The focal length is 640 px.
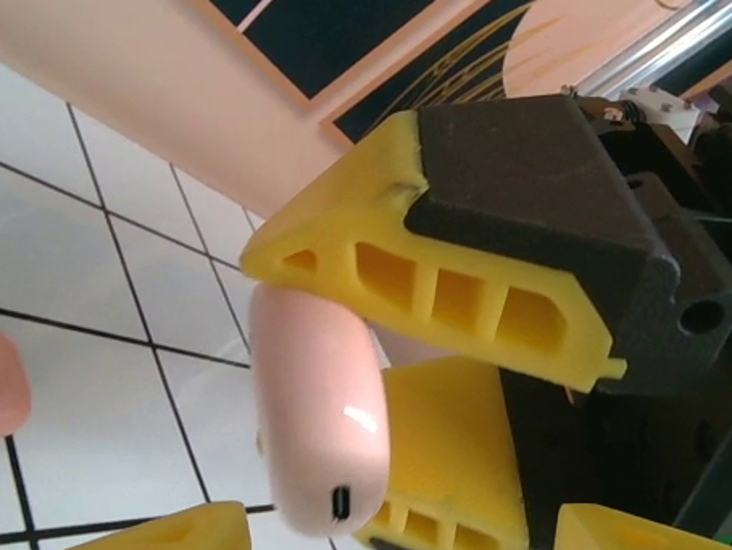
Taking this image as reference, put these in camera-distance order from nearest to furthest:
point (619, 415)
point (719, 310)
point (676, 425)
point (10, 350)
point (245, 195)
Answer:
point (719, 310), point (676, 425), point (619, 415), point (10, 350), point (245, 195)

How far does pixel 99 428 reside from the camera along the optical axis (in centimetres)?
28.4

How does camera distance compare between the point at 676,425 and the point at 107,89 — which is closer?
the point at 676,425

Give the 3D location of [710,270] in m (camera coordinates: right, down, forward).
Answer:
(0.048, -0.001, 0.086)

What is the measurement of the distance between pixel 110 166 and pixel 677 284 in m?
0.423

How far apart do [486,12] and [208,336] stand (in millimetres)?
402

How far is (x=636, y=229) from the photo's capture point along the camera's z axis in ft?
0.274

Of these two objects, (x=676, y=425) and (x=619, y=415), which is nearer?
(x=676, y=425)

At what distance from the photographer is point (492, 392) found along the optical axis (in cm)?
15.8

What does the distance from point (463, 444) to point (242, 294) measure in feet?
1.228

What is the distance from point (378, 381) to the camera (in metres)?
0.104

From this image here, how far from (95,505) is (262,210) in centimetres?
45.6

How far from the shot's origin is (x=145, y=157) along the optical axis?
49.9 centimetres

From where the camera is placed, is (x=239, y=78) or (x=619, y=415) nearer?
(x=619, y=415)

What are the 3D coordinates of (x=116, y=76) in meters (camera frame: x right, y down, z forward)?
(-0.184, -0.147, 0.484)

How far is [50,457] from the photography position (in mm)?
253

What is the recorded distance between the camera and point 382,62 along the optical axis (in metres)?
0.595

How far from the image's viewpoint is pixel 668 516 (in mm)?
110

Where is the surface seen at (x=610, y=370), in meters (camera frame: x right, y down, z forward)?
(0.036, 0.014, 0.092)

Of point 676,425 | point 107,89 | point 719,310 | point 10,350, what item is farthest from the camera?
point 107,89

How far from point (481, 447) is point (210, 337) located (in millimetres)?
301

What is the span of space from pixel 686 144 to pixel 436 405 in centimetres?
7.9

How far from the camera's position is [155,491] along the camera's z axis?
0.289 meters
